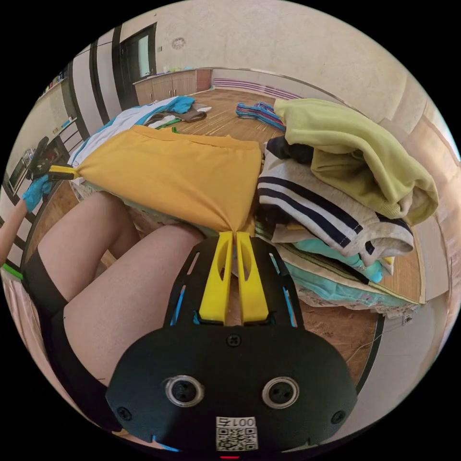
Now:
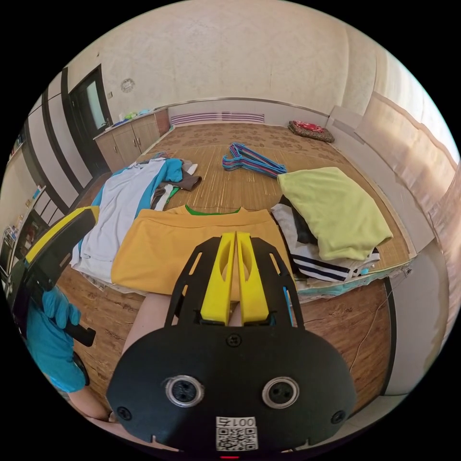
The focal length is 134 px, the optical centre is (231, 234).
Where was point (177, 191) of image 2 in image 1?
[177, 121]
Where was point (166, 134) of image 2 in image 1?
[203, 91]
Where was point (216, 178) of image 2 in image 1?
[222, 119]
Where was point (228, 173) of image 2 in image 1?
[238, 119]
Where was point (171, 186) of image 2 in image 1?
[173, 116]
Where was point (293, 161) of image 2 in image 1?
hidden
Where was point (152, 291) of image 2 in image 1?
[92, 185]
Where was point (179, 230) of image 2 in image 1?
[151, 142]
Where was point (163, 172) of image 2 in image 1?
[171, 103]
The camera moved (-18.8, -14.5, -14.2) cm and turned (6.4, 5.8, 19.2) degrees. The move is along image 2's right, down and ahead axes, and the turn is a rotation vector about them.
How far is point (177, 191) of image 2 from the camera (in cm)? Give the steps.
Match in image 1: (177, 121)
Lens distortion: too large to triangulate
Depth by eye: about 64.5 cm
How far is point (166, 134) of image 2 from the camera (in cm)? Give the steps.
Match in image 1: (203, 91)
Lens distortion: too large to triangulate
Depth by eye: about 138.8 cm
